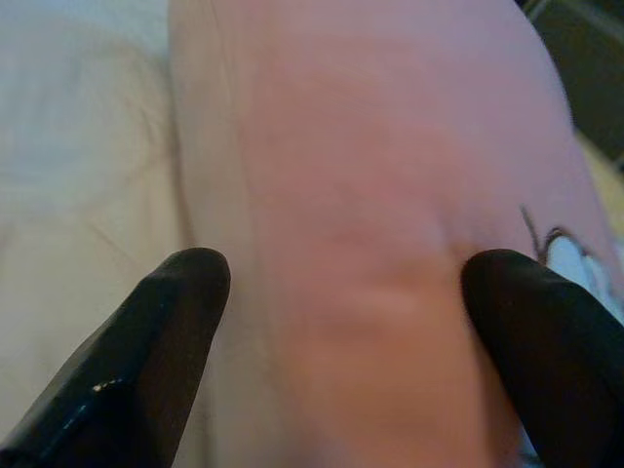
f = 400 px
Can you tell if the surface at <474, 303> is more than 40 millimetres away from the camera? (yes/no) Yes
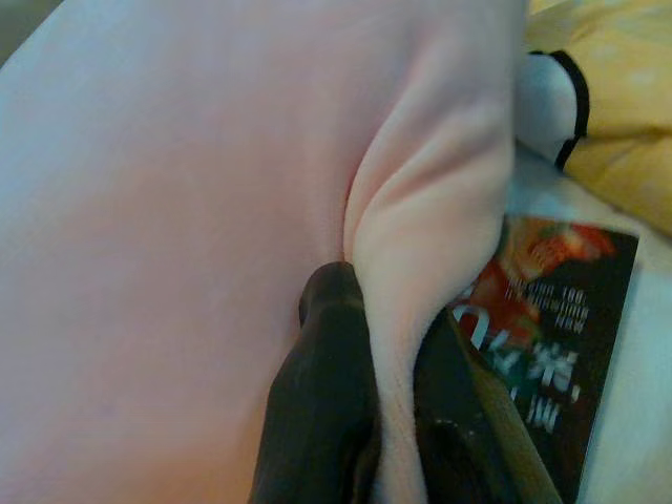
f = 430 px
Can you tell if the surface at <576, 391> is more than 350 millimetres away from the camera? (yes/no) No
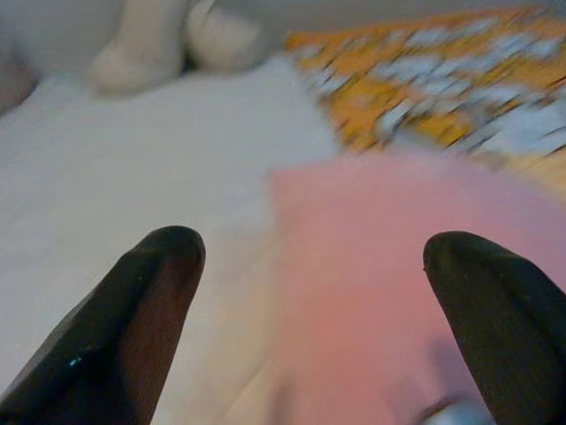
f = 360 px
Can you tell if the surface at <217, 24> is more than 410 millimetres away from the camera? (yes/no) Yes
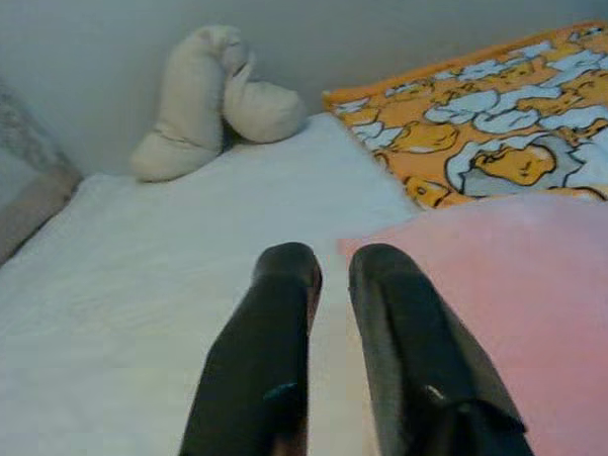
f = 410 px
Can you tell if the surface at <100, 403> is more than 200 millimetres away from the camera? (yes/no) Yes
